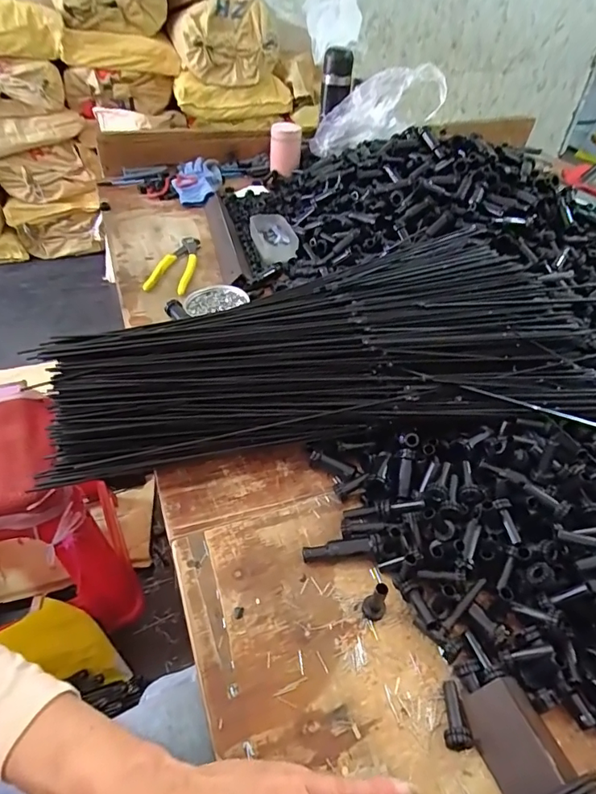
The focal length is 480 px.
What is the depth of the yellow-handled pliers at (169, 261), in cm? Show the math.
Edges: (187, 237), (147, 292)
Actual size across the line of sight: about 11.0 cm
Size in pixels = sqrt((187 - 147)^2 + (292 - 237)^2) = 68 px
Distance from the camera = focal length * actual size / size in pixels = 480 * 11.0 / 68 = 77.6 cm
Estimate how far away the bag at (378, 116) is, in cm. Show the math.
Edges: (309, 141), (447, 88)
Actual size across the line of sight: about 29.6 cm
Size in pixels = sqrt((447 - 309)^2 + (141 - 88)^2) = 148 px
Distance from the camera = focal length * actual size / size in pixels = 480 * 29.6 / 148 = 96.0 cm
